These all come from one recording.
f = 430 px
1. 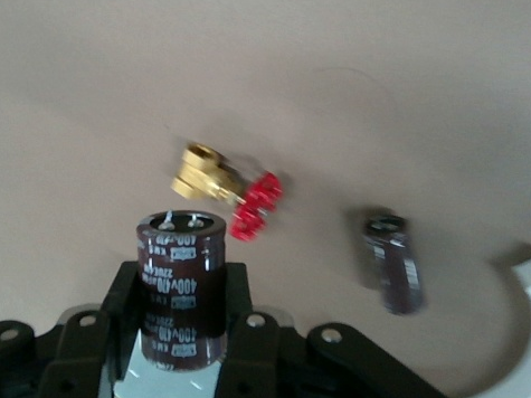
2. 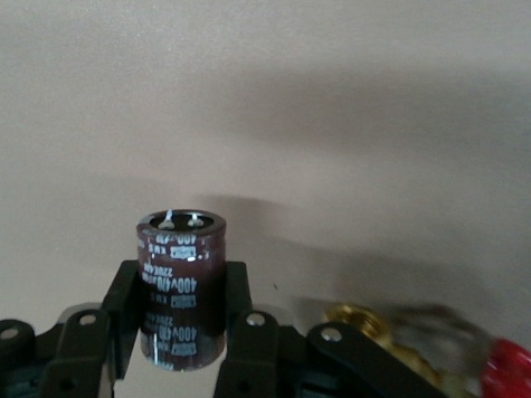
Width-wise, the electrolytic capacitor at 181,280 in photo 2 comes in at 0.026 m.
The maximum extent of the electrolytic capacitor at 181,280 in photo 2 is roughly 0.052 m.
